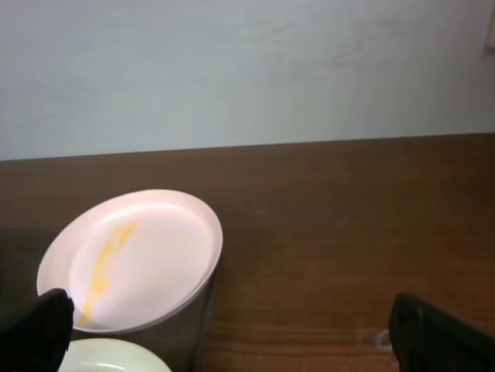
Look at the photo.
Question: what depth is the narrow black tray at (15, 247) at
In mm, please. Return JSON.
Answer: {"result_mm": 417}

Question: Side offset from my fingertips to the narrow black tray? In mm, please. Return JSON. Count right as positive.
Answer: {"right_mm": -270}

